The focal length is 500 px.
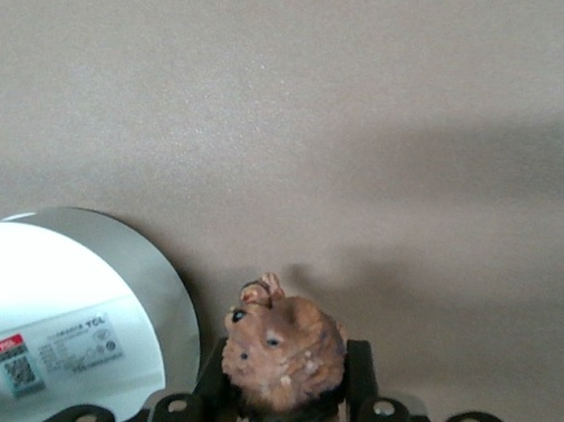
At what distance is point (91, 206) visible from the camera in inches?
8.71

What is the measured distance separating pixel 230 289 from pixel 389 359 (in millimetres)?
73

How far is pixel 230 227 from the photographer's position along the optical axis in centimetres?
21.1

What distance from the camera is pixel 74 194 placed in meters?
0.222

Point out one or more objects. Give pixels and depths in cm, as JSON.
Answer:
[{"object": "lion statue", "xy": [285, 352], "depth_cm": 13.1}, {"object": "white plate", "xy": [36, 325], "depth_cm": 20.4}]

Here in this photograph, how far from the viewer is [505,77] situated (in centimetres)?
18.4

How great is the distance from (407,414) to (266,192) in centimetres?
11.2

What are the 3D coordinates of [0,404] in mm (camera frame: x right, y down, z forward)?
(-113, 78, 213)

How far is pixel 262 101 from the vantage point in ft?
0.662

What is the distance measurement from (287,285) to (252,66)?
3.55 inches

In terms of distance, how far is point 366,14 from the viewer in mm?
190

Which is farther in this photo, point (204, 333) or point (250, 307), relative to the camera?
point (204, 333)

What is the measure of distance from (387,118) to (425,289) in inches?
2.78

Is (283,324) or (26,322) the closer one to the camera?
(283,324)

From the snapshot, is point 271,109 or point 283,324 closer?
point 283,324

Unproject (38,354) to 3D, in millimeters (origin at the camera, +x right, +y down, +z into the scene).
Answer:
(-96, 56, 207)

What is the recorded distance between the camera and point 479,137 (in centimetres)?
18.9

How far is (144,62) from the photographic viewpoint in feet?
0.683
